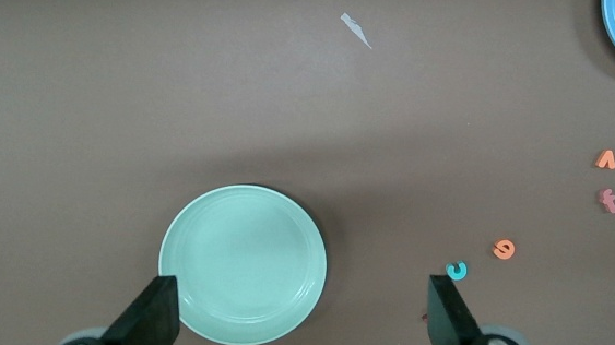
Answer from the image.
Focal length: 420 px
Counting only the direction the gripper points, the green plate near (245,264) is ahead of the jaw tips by 34.7 cm.
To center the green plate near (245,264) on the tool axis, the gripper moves 9.7 cm left and 14.2 cm down.
